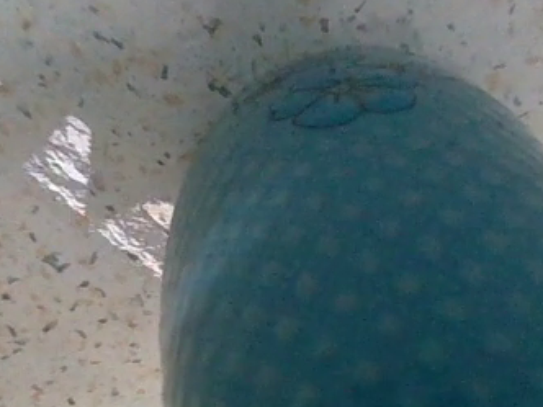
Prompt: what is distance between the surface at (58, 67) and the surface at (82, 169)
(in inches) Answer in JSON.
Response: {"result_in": 0.9}

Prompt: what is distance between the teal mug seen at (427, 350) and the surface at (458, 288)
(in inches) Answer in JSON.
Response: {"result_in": 0.3}

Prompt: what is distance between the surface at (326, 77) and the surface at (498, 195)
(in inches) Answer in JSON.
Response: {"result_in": 1.9}

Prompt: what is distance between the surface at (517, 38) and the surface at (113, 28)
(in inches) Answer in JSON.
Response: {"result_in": 3.3}

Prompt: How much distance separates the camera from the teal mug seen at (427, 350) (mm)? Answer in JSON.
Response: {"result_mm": 58}

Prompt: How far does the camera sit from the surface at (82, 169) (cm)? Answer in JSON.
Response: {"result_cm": 14.4}

